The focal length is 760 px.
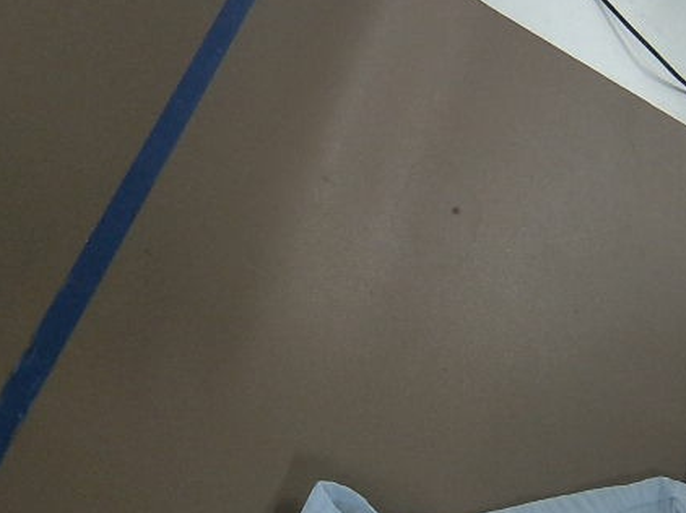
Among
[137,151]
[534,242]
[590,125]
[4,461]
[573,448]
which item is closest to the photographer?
[4,461]

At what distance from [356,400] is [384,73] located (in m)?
0.145

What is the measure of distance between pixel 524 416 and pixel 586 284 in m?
0.072

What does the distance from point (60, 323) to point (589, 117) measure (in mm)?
259

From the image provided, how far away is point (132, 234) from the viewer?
0.900 ft

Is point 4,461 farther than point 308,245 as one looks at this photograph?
No

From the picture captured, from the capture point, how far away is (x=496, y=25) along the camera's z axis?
36.7 cm

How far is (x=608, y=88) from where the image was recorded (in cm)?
38.1

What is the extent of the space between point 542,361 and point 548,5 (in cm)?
32.4

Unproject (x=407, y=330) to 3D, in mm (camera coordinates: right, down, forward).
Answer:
(25, 29, 298)

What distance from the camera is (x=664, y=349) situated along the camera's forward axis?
1.113ft

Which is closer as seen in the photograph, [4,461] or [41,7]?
[4,461]

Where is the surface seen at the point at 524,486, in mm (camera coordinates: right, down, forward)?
(71, 91, 294)

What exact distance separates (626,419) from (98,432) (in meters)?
0.213

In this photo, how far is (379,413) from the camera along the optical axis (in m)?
0.284

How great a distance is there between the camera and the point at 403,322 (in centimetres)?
29.9

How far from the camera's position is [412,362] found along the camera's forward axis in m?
0.294

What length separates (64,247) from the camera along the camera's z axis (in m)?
0.265

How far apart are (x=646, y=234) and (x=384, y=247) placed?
5.54 inches

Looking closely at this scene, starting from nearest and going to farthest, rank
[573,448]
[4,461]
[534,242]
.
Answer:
[4,461] < [573,448] < [534,242]

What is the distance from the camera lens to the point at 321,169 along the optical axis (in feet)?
1.011

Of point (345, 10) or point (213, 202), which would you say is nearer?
point (213, 202)

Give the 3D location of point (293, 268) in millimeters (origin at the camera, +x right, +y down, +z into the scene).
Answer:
(-19, 5, 291)
